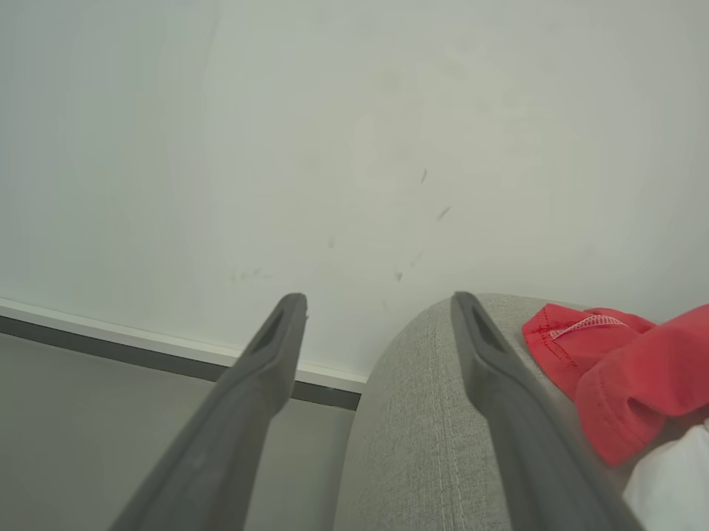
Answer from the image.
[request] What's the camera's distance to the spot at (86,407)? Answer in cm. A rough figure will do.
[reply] 51 centimetres.
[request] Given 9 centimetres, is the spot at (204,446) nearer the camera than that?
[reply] Yes.
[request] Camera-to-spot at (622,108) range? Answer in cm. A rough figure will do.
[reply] 34 centimetres.
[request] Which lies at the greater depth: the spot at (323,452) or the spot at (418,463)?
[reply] The spot at (323,452).
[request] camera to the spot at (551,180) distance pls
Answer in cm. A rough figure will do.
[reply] 38 centimetres.
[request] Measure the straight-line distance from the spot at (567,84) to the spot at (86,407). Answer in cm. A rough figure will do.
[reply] 71 centimetres.
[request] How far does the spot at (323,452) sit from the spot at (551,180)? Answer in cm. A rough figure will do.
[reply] 45 centimetres.
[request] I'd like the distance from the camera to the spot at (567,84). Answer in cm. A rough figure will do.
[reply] 34 centimetres.
